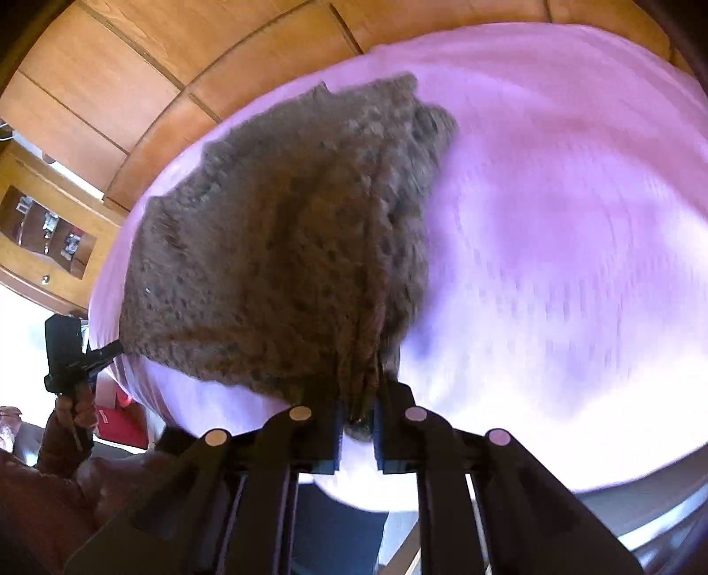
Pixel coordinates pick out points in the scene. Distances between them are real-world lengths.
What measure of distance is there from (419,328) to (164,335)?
8.08 inches

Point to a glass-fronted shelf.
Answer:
(48, 230)

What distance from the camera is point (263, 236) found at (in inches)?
7.01

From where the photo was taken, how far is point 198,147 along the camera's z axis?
1.541 ft

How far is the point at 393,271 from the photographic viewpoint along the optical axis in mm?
124

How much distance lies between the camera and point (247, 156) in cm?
23.5

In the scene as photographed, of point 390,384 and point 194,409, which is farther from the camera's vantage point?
point 194,409

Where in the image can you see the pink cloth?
(553, 221)

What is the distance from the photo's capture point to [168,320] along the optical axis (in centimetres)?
19.6

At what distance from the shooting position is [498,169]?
13.6cm

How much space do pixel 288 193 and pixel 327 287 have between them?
0.285 feet

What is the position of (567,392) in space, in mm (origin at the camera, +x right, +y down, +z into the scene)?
(95, 44, 88)

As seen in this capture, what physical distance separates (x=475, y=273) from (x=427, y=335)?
0.04 metres

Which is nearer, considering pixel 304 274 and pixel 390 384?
pixel 390 384

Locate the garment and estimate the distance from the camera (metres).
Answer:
[265, 247], 0.173 metres

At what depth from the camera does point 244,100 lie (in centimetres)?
48.5

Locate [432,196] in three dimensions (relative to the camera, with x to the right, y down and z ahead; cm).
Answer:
(4.6, -5.8, 14.9)

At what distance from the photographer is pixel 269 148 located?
0.22 metres

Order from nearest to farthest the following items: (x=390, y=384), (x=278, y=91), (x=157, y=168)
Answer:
1. (x=390, y=384)
2. (x=278, y=91)
3. (x=157, y=168)

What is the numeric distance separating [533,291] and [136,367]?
0.34m
